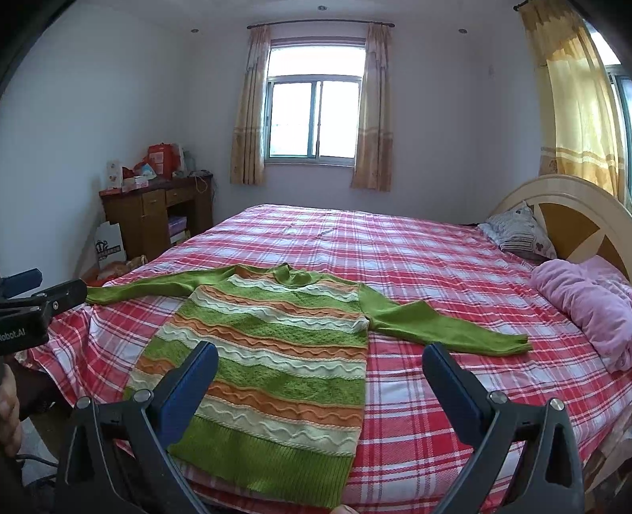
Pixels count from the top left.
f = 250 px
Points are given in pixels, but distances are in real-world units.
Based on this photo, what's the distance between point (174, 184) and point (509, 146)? 294.1 centimetres.
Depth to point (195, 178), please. 217.6 centimetres.
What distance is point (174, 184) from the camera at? 187.2 centimetres.
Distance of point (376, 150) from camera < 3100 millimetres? Yes.
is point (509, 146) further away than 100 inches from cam No.
